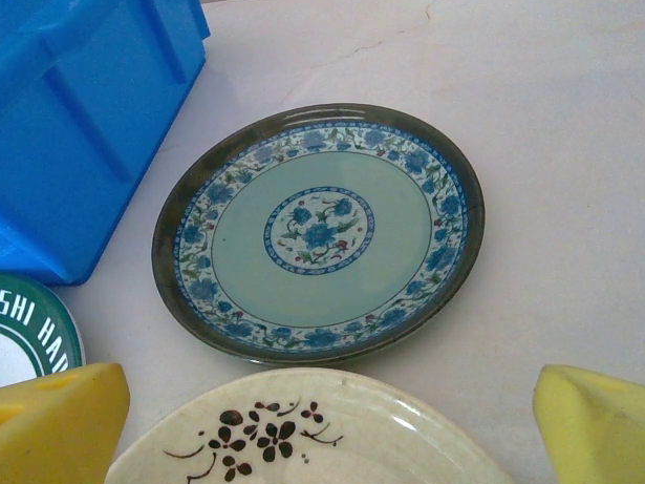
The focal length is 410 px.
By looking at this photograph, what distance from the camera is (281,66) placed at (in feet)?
0.99

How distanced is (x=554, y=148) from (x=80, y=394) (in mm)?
226

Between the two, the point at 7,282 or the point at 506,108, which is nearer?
the point at 7,282

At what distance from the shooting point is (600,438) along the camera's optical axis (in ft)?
0.24

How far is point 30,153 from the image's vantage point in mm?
165

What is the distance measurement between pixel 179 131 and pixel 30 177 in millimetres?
118

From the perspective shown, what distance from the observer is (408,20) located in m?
0.31

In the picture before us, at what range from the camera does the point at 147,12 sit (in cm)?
23.7

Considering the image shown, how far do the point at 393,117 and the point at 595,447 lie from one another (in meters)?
0.18

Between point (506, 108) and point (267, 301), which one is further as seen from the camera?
point (506, 108)

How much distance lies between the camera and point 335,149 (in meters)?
0.23

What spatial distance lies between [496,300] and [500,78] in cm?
15.8

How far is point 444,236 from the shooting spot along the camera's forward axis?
6.99 inches

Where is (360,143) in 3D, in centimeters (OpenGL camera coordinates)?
(2.1, 5.4, -22.4)

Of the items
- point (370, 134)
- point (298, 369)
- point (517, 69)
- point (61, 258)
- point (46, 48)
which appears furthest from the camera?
point (517, 69)

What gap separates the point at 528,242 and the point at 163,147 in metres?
0.22

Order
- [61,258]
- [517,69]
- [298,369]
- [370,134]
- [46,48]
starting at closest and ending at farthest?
[298,369] < [46,48] < [61,258] < [370,134] < [517,69]

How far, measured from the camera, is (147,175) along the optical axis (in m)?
0.25

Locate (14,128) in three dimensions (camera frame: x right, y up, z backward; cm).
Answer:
(-11.7, 4.3, -15.5)

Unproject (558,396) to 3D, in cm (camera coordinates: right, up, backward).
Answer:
(4.9, -3.2, -8.5)

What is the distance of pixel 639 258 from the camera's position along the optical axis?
0.17 meters

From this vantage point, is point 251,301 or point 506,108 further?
point 506,108

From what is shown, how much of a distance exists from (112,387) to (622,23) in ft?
1.14
